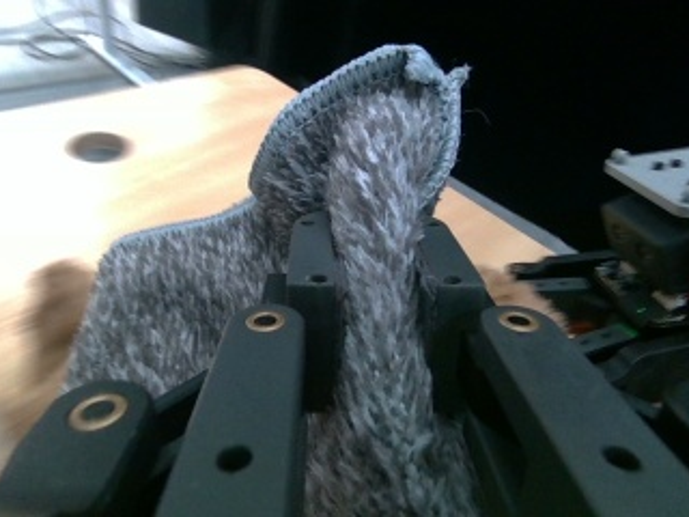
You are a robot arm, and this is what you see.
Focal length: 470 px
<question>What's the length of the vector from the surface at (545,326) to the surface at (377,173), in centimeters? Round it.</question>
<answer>Roughly 4 cm.</answer>
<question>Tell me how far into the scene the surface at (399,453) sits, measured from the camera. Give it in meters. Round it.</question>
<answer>Roughly 0.08 m.</answer>
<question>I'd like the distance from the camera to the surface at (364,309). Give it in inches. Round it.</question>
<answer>Roughly 3 in.</answer>
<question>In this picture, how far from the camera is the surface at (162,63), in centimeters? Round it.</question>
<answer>Roughly 191 cm.</answer>
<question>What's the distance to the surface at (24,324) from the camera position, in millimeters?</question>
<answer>Roughly 266 mm.</answer>
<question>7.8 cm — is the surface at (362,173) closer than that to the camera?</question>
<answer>Nope.</answer>
